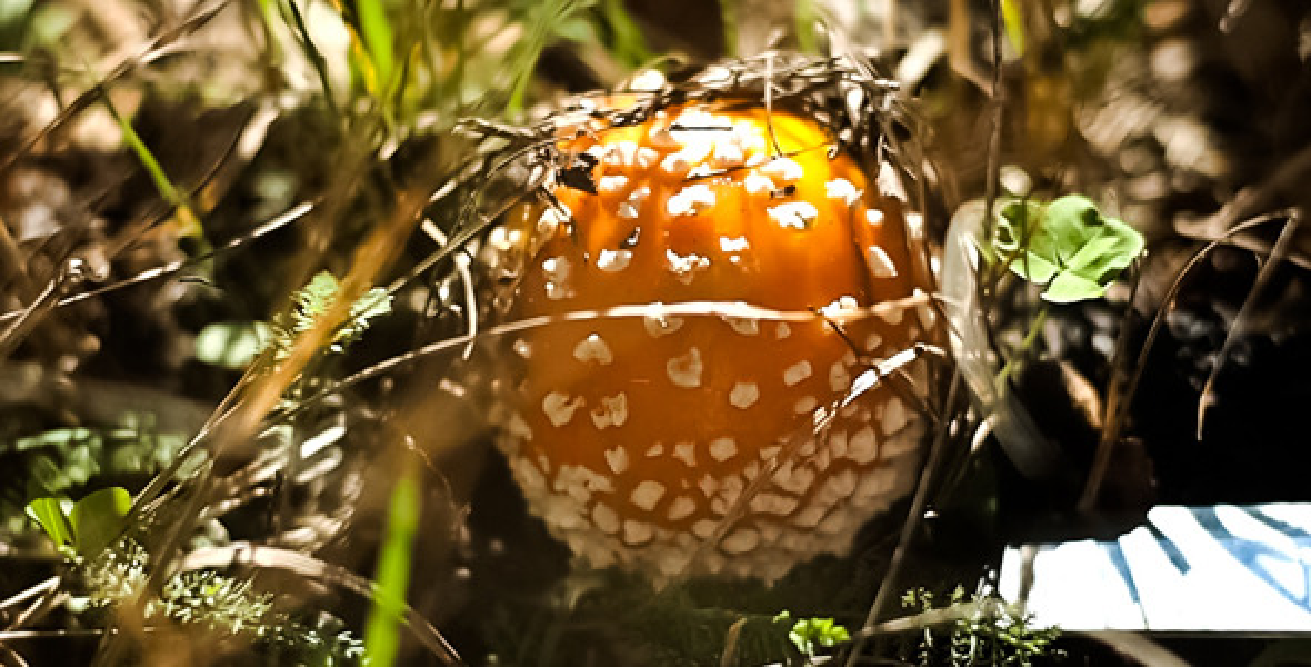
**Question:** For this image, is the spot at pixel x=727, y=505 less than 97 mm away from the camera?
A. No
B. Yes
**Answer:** A.

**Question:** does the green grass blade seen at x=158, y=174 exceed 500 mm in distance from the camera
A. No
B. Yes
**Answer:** A.

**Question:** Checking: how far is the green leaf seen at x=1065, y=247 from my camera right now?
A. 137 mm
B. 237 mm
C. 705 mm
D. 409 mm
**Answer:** B.

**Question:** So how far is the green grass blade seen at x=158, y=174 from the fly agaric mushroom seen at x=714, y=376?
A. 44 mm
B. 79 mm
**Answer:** B.

